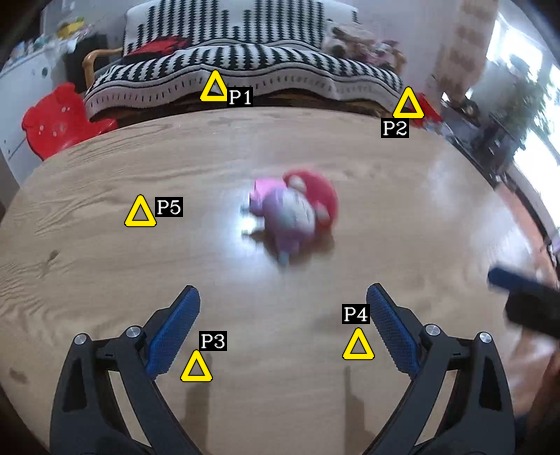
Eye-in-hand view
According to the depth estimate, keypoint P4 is 14.3 cm from the camera.
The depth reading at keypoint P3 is 12.1 cm.
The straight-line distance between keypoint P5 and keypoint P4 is 24.2 cm.
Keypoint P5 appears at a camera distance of 19.4 cm.
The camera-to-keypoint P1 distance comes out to 72.0 cm.
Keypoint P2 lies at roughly 164.6 cm from the camera.
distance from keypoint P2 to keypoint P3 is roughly 247.4 cm
